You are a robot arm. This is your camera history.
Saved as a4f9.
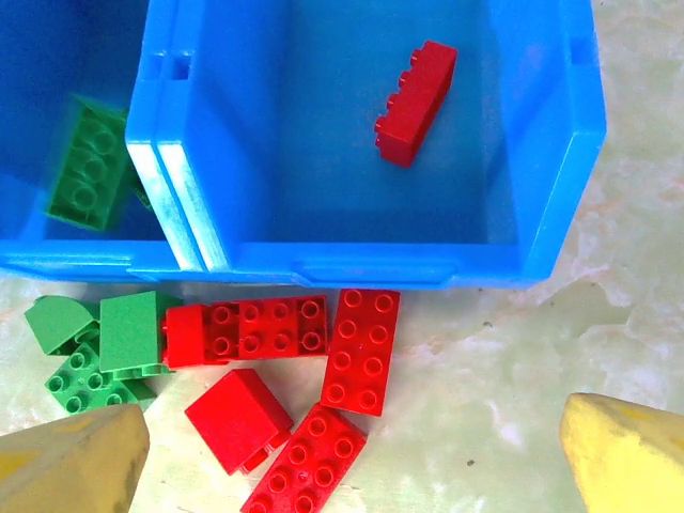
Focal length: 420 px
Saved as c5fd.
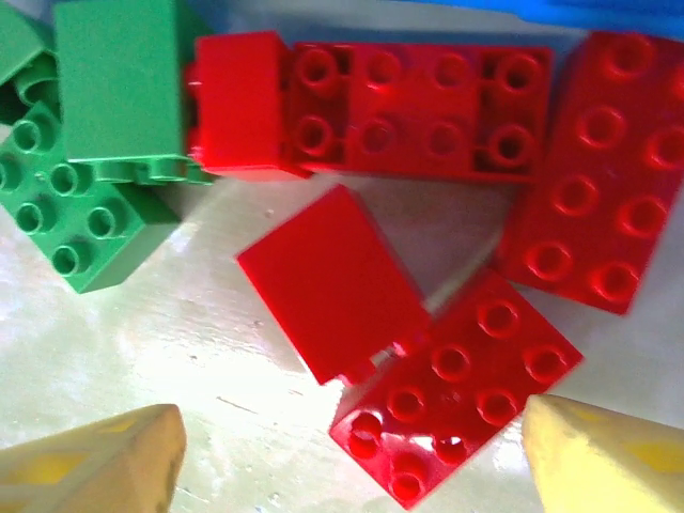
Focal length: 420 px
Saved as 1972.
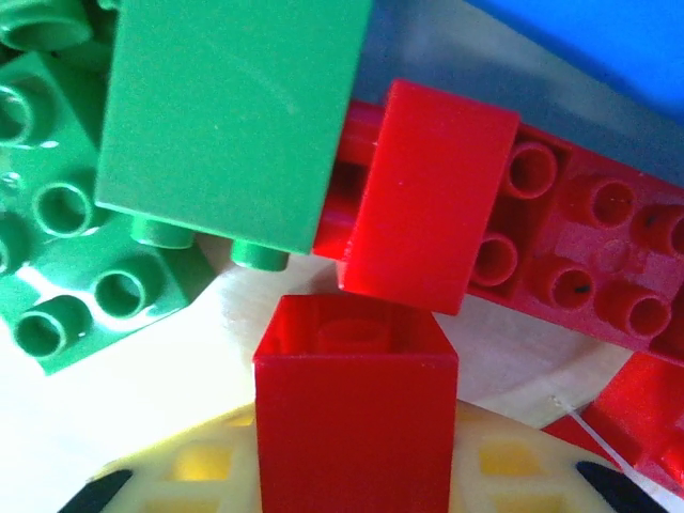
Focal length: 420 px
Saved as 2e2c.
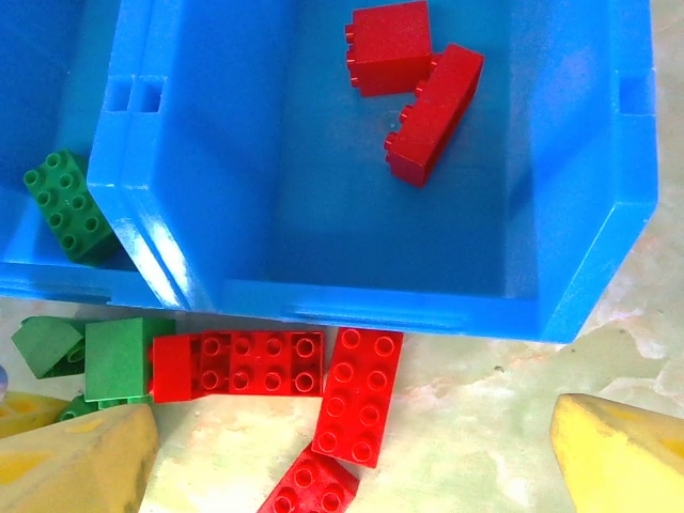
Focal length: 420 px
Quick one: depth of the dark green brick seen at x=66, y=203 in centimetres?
About 23.3 centimetres from the camera.
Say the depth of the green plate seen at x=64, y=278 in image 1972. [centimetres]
Estimated at 7.2 centimetres.
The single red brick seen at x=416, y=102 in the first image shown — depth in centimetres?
Around 22.7 centimetres.
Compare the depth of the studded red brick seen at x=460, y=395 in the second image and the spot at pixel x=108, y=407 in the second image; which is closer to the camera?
The studded red brick seen at x=460, y=395 in the second image sits closer.
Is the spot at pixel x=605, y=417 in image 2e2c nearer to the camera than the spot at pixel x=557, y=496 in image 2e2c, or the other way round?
The spot at pixel x=605, y=417 in image 2e2c, it seems.
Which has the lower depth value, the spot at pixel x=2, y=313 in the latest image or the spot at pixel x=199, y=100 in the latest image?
The spot at pixel x=199, y=100 in the latest image is closer to the camera.
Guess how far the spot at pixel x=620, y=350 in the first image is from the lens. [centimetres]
Depth: 21.8 centimetres.
